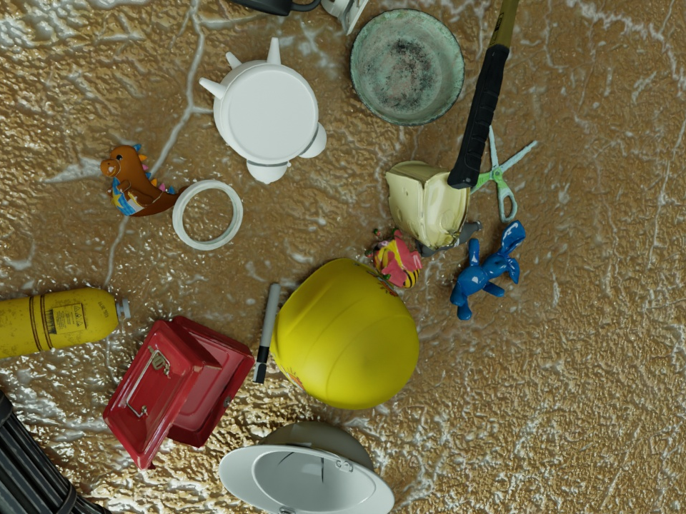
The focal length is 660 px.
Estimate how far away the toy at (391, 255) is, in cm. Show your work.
Edges: (378, 241), (415, 284)
True size ≈ 8.5 cm
Size in the image = sqrt((415 - 378)^2 + (284 - 241)^2) = 57 px
Depth = focal length * true size / size in the image = 660 * 8.5 / 57 = 98.4 cm
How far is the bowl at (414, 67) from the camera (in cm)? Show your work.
Edges: (406, 8), (406, 125)
True size ≈ 16.0 cm
Size in the image = 125 - 8 = 117 px
Depth = focal length * true size / size in the image = 660 * 16.0 / 117 = 90.3 cm
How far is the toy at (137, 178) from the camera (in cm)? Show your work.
Edges: (112, 149), (173, 206)
True size ≈ 10.4 cm
Size in the image = sqrt((173 - 112)^2 + (206 - 149)^2) = 83 px
Depth = focal length * true size / size in the image = 660 * 10.4 / 83 = 82.7 cm
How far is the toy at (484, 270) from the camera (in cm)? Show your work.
Edges: (518, 221), (460, 319)
True size ≈ 18.3 cm
Size in the image = sqrt((518 - 460)^2 + (319 - 221)^2) = 114 px
Depth = focal length * true size / size in the image = 660 * 18.3 / 114 = 105.9 cm
